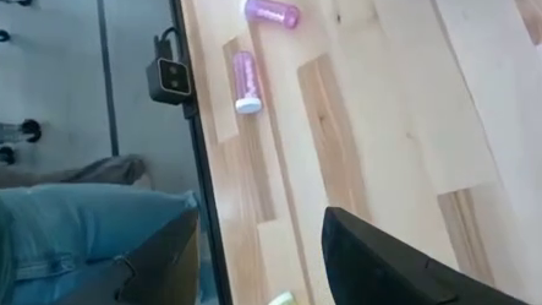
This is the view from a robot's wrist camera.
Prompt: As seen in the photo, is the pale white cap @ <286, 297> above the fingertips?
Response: No.

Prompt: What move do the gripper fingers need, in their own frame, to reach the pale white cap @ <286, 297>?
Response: Shift 4.8 centimeters right, 19.3 centimeters down and 20.2 centimeters forward.

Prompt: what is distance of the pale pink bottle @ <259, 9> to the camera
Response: 41.1 centimeters or so.

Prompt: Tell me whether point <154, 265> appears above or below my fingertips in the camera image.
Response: Point <154, 265> appears below the fingertips in the camera image.

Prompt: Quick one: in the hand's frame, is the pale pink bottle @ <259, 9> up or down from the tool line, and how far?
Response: Move 5.6 centimeters up.

